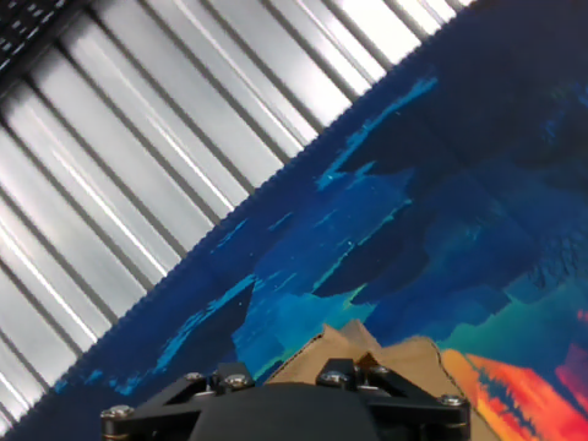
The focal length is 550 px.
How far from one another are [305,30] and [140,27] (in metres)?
0.145

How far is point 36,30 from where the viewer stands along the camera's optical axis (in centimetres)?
46.3

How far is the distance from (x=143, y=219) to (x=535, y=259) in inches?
13.20

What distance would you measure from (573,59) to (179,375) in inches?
17.07

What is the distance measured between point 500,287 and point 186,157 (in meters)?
0.289

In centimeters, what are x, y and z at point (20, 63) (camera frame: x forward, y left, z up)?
(46.7, 23.0, 13.2)

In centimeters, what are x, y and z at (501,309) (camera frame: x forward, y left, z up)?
(46.7, -17.5, -7.5)

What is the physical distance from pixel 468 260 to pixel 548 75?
175mm

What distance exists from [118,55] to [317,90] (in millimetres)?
177

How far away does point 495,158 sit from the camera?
47.8 centimetres

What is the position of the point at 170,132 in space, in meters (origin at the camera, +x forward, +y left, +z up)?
(0.481, 0.107, 0.076)

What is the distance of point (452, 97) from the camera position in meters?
0.483

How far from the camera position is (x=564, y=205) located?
475 millimetres

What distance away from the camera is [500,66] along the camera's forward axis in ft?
1.591

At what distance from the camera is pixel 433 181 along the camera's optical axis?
0.477 meters

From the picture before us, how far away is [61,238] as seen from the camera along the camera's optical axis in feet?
1.555

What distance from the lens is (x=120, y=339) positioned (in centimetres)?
46.6

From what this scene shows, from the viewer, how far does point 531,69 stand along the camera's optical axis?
0.485 meters
